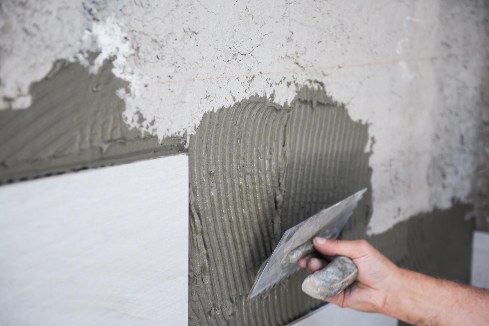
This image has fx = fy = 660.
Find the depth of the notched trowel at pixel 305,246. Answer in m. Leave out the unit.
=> 1.049
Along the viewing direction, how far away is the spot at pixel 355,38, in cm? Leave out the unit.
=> 118.9
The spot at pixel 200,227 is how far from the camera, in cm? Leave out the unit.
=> 97.8
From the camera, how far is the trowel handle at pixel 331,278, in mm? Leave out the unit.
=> 1000
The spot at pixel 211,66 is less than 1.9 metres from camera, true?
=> Yes
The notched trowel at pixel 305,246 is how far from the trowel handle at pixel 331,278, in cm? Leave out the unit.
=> 7.3
